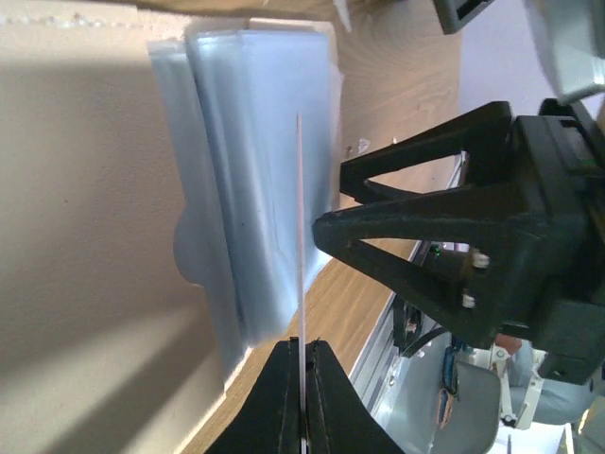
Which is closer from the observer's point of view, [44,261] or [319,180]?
[44,261]

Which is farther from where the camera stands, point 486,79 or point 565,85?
point 486,79

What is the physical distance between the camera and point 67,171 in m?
0.072

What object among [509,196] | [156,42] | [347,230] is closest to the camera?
[156,42]

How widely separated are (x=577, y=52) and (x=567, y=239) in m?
0.051

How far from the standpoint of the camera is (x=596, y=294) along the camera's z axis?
0.332 feet

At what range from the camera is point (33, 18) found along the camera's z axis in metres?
0.064

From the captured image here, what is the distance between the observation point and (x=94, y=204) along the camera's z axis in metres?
0.078

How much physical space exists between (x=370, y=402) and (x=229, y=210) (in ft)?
0.797

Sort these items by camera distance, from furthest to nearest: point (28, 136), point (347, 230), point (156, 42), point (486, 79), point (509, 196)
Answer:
point (486, 79)
point (347, 230)
point (509, 196)
point (156, 42)
point (28, 136)

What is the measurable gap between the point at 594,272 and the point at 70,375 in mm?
133

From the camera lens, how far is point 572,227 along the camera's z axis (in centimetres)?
10.1

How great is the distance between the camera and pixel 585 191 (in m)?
0.112

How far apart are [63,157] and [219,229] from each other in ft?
0.161

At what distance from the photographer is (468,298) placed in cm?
13.3

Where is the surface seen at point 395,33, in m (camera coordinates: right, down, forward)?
(0.062, -0.130, 0.242)

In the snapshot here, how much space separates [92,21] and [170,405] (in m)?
0.096

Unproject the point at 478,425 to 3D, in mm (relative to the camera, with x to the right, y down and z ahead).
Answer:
(401, 438, 828)

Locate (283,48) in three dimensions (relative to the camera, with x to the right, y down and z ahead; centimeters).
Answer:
(-0.6, -5.6, 11.3)

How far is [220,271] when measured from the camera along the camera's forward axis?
0.116 metres

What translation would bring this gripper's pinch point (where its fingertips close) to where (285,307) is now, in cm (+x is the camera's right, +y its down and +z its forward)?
(-0.6, -0.7, 3.5)

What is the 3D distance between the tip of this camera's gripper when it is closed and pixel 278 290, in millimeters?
34

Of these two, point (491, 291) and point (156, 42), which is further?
point (491, 291)

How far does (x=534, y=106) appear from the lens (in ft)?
1.775

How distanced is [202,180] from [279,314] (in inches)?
2.09

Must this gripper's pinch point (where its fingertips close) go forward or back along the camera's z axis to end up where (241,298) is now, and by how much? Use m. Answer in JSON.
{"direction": "forward", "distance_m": 0.031}

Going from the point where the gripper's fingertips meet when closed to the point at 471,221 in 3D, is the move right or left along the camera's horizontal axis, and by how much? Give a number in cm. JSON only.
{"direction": "right", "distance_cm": 5.1}
